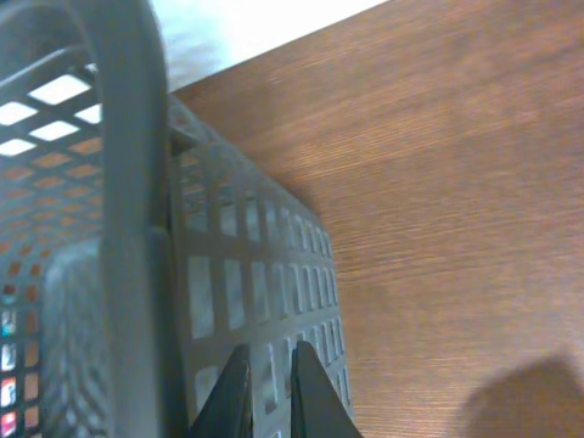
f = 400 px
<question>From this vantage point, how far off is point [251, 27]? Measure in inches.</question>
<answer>14.6 inches</answer>
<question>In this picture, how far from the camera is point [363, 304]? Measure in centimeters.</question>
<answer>33.9 centimeters</answer>
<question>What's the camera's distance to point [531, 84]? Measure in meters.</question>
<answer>0.308 meters</answer>
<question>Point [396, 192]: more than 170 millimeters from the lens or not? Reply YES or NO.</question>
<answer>YES</answer>
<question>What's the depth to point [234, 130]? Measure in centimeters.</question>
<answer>41.6 centimeters</answer>
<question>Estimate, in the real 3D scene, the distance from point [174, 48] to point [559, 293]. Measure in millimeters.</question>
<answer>388 millimeters</answer>
